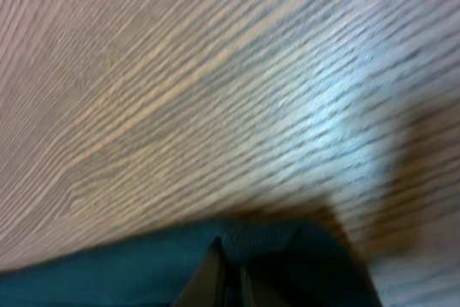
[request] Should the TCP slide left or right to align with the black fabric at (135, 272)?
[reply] Left, that's it.
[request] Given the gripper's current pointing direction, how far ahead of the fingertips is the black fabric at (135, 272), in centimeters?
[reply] It's 3.9 centimeters.
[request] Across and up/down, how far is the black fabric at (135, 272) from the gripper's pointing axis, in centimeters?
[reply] Shift 5.4 centimeters left and 5.3 centimeters down.
